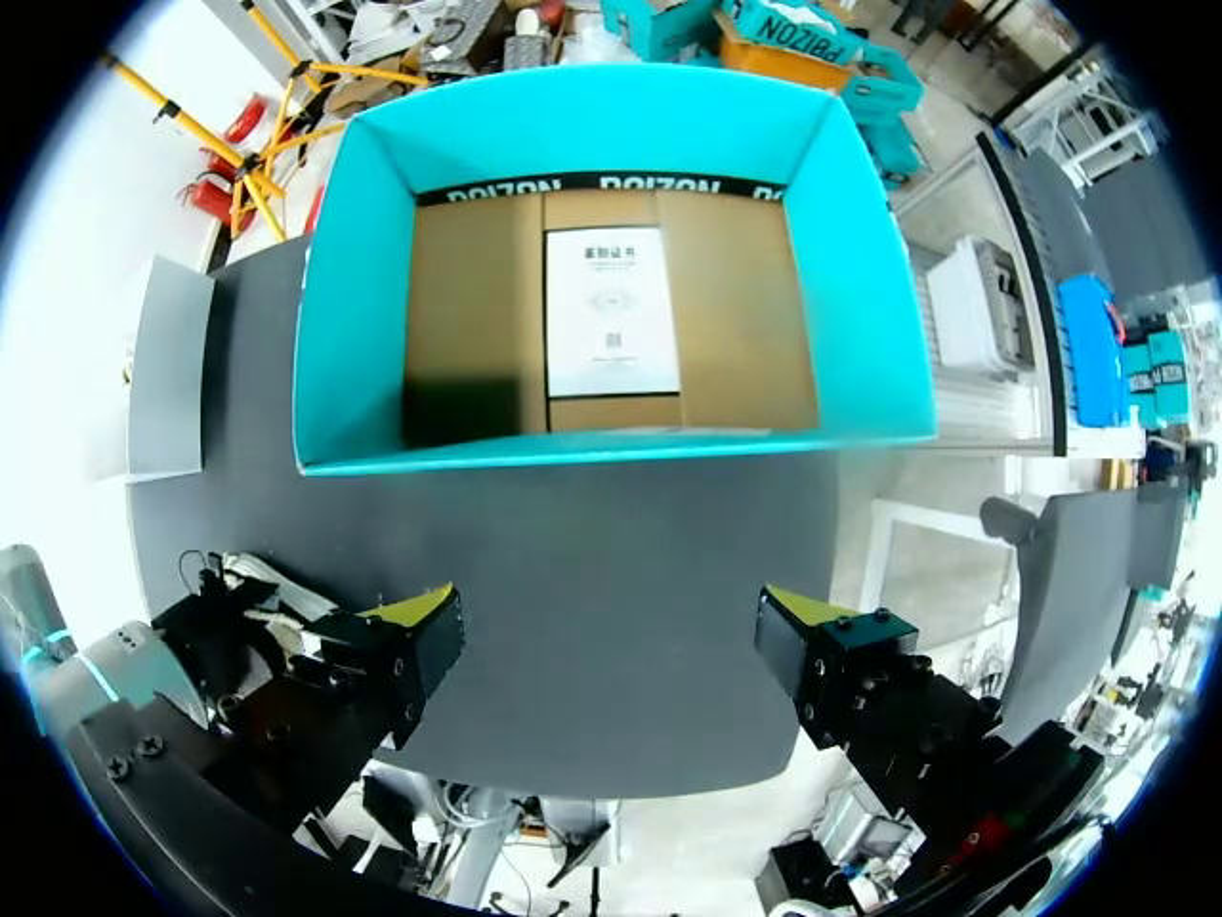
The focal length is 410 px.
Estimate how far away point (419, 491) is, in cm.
34.6
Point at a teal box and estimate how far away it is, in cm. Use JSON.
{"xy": [342, 327], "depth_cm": 23.7}
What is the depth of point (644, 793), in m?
0.35
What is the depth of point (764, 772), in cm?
35.8
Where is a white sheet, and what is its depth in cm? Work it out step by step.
Pixel: (613, 316)
Endpoints: (545, 315), (671, 309)
Size in pixels = √((671 − 545)² + (315 − 309)²) = 126 px
Actual size ≈ 11.3 cm
Depth = focal length × actual size ÷ size in pixels = 410 × 11.3 ÷ 126 = 36.8 cm
